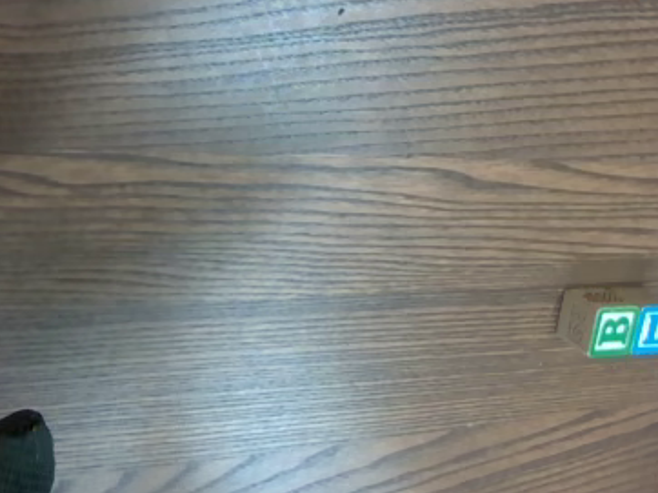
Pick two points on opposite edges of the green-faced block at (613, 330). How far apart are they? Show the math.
Real size ~ 2.9 cm
Endpoints: (609, 355), (619, 306)
Apparent size = sqrt((619 - 609)**2 + (355 - 306)**2) = 50 px
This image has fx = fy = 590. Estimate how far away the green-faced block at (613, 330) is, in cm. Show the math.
Depth = focal length * real size / apparent size = 590 * 2.9 / 50 = 34.2 cm
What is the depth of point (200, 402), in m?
0.300
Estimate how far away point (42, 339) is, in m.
0.267
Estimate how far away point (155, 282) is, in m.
0.276
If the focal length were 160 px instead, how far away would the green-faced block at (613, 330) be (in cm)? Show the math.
Depth = focal length * real size / apparent size = 160 * 2.9 / 50 = 9.3 cm
